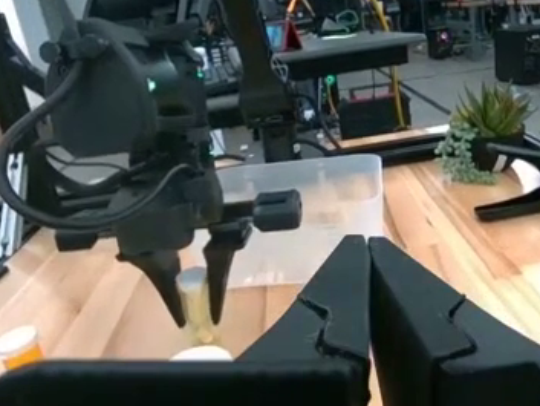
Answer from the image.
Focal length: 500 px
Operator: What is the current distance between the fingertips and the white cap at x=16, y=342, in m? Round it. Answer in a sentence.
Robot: Measured from the fingertips, the white cap at x=16, y=342 is 0.33 metres away.
